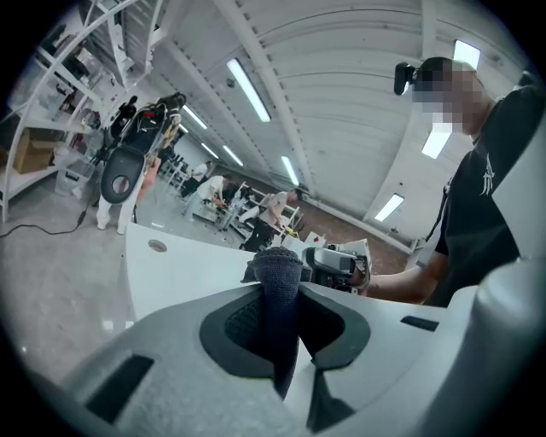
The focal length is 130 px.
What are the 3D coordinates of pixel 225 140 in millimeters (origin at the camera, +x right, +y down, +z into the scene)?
(-2258, -3487, 5008)

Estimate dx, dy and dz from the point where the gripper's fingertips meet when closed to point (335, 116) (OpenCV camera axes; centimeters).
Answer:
(99.8, -179.3, 162.9)

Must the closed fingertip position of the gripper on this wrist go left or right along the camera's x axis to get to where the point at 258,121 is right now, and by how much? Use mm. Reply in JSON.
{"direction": "left", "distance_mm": 482}

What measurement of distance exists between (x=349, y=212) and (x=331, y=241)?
146.4 cm

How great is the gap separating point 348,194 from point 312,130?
230.9cm

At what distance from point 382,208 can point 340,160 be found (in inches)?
58.35

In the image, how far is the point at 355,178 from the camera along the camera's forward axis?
2.903 meters

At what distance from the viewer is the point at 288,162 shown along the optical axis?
3.373 metres

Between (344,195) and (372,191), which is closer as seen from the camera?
(372,191)

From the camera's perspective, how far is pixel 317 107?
1761mm

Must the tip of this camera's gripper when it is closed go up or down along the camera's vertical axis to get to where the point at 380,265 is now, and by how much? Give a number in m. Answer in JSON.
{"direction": "down", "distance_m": 1.524}

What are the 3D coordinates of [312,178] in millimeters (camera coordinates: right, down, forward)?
(1253, -1380, 4265)

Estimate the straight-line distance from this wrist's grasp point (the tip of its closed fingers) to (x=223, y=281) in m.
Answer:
0.397

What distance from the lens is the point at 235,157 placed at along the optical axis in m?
5.235

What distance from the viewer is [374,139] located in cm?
164.3

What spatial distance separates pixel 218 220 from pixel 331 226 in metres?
4.118

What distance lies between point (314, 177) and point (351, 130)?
7.827 feet

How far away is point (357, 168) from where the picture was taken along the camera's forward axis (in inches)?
99.72

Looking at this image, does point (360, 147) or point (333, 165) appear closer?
point (360, 147)

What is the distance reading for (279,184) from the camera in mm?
5365

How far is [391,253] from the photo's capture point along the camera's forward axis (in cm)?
351.5

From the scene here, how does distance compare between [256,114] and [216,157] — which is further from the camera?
[216,157]

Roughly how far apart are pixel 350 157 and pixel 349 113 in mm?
1023

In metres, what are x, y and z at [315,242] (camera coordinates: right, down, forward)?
(1.262, 0.789, 4.061)

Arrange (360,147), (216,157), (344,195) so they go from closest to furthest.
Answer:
(360,147)
(344,195)
(216,157)

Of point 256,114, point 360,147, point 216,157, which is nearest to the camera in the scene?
point 360,147

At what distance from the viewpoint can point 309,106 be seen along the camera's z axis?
1.837 meters
